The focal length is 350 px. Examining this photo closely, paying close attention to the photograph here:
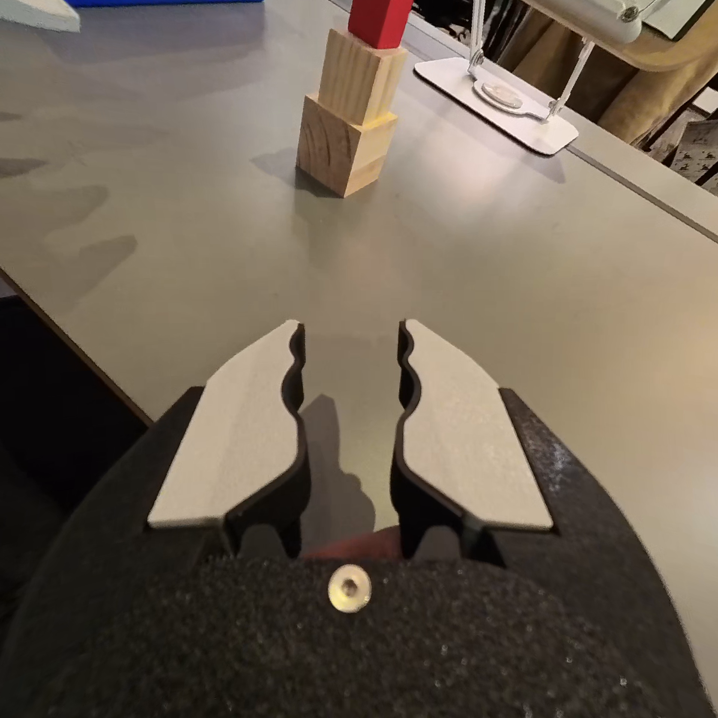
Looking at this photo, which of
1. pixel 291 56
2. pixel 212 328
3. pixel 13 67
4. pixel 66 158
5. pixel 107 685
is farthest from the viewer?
pixel 291 56

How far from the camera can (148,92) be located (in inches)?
10.57

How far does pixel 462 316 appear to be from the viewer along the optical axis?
0.236 m

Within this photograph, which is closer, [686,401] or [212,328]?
[212,328]

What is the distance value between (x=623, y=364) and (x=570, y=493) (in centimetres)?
24.5

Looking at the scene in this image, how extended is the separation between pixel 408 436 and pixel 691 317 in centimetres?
38.4

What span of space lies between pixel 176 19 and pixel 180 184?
274mm

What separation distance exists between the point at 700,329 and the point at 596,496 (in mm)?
361

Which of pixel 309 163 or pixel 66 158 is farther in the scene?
pixel 309 163

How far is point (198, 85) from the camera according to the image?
295 mm

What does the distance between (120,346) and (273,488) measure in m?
0.137

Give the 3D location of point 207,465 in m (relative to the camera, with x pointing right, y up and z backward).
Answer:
(-0.031, -0.022, -0.071)

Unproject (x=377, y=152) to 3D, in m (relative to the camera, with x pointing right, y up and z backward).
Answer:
(0.014, 0.161, -0.266)

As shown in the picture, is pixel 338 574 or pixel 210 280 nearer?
pixel 338 574

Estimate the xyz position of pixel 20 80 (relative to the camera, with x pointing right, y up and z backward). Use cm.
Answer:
(-23.8, 19.6, -23.3)

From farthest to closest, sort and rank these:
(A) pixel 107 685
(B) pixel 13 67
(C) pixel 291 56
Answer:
(C) pixel 291 56 → (B) pixel 13 67 → (A) pixel 107 685

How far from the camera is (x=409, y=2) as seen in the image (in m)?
0.200

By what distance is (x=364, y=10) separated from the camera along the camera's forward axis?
197 mm

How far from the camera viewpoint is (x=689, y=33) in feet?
1.004

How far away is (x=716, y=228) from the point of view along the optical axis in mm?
461

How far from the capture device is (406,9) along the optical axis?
20.2 cm

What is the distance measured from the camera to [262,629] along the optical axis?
0.046m

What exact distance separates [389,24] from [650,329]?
299mm
